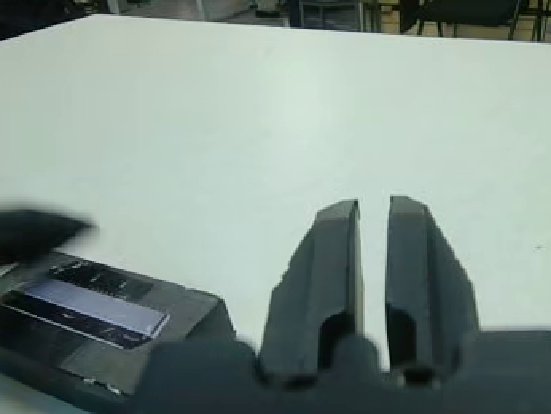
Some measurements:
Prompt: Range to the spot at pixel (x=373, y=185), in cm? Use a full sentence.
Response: The spot at pixel (x=373, y=185) has a depth from the camera of 32 cm.

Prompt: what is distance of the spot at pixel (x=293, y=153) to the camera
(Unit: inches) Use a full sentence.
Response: Relative to the camera, the spot at pixel (x=293, y=153) sits at a depth of 15 in.

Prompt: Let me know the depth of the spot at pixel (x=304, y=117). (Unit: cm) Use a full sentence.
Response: The spot at pixel (x=304, y=117) lies at roughly 44 cm from the camera.

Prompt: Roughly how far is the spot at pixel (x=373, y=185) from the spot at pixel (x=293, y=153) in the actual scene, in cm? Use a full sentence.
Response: The straight-line distance between the spot at pixel (x=373, y=185) and the spot at pixel (x=293, y=153) is 8 cm.

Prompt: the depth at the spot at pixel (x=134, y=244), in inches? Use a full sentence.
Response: The camera is separated from the spot at pixel (x=134, y=244) by 12 in.

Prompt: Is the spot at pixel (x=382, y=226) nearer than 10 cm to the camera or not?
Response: no

